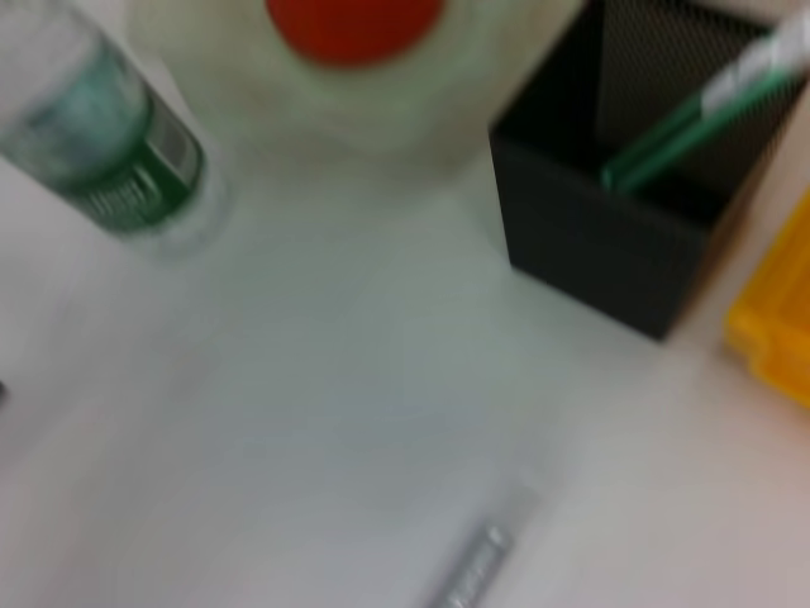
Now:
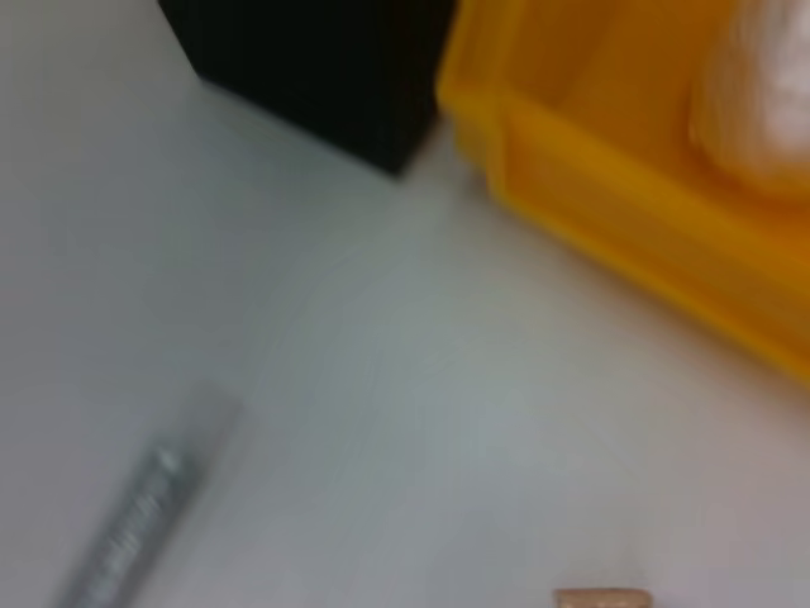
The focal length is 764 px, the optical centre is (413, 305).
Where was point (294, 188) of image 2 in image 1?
[581, 344]
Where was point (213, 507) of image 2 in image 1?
[522, 577]
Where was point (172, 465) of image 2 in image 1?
[497, 538]
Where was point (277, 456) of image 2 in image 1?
[569, 545]
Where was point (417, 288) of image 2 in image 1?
[676, 428]
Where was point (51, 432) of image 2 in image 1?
[408, 508]
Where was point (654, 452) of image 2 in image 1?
out of view
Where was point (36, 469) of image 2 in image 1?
[397, 533]
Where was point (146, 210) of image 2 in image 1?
[473, 353]
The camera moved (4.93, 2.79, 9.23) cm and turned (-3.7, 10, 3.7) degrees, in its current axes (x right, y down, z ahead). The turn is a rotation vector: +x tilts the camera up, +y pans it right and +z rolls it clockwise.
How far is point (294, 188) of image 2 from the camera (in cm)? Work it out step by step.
Match in image 1: (581, 344)
Lens distortion: small
With the camera's turn undone = (581, 344) rotated by (3.7, -10, -3.7) degrees = (446, 288)
Disparity in x = 446 - 294 = 152 px
Pixels from centre = 446 - 413 = 33 px
Depth = (focal length * move right - pixels from centre * move ahead) / disparity = (764 * 4.93 - 33 * 9.23) / 152 = (3766.52 - 304.59) / 152 = 3461.93 / 152 = 22.8 cm
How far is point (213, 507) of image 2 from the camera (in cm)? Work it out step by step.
Match in image 1: (522, 577)
Lens distortion: small
With the camera's turn undone = (522, 577) rotated by (3.7, -10, -3.7) degrees = (402, 517)
Disparity in x = 402 - 213 = 189 px
Pixels from centre = 402 - 413 = -11 px
Depth = (focal length * move right - pixels from centre * move ahead) / disparity = (764 * 4.93 - (-11) * 9.23) / 189 = (3766.52 - (-101.53)) / 189 = 3868.05 / 189 = 20.5 cm
